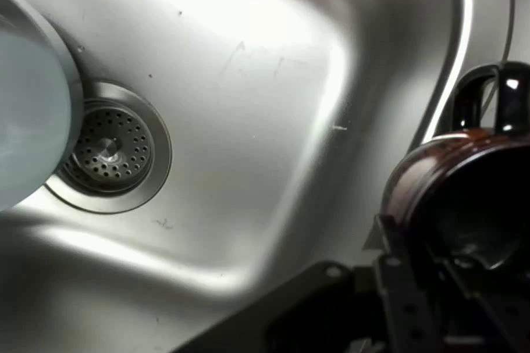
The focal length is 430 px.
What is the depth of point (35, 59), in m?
0.338
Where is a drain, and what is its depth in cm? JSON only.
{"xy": [109, 178], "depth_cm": 37.1}
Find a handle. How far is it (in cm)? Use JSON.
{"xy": [512, 74], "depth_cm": 16.3}
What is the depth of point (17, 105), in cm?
34.6
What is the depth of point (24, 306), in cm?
33.3
